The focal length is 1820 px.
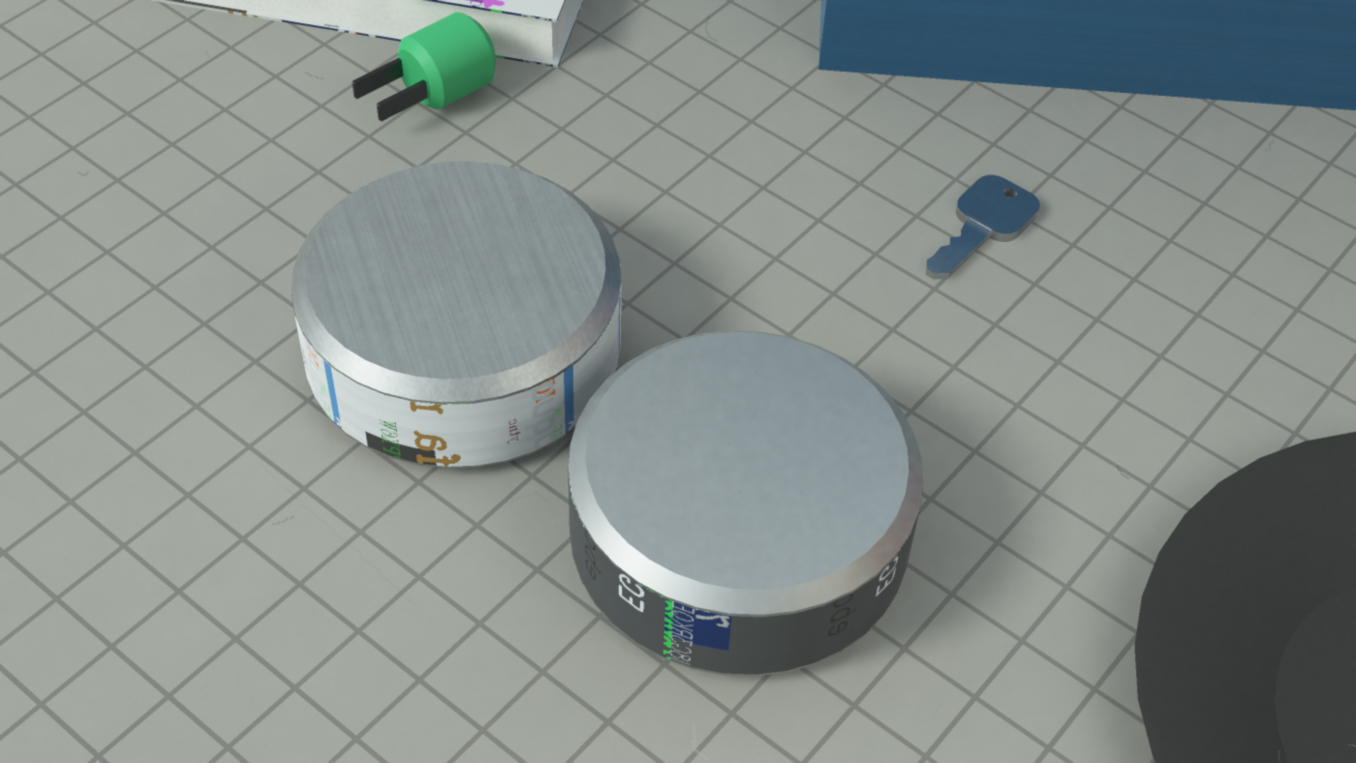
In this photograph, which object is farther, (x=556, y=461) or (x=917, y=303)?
(x=917, y=303)

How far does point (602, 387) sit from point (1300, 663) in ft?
0.59

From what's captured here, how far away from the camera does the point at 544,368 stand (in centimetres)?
45.0

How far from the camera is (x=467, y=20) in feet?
1.80

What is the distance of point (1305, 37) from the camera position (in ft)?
1.81

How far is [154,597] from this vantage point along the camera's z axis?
44.2 cm

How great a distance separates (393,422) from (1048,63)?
24.3 cm

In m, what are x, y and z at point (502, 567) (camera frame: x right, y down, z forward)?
(-0.044, 0.046, 0.451)

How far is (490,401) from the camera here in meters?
0.45

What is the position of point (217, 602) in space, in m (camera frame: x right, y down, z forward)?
(-0.112, 0.054, 0.442)

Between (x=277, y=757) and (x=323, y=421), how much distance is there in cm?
9.8

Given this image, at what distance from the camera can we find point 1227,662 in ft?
1.41

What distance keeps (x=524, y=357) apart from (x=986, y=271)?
0.15 m

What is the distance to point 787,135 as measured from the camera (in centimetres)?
55.5

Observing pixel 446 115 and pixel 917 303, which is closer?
pixel 917 303

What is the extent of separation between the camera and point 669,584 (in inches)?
16.16

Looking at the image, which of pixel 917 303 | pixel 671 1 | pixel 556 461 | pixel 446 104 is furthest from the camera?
pixel 671 1
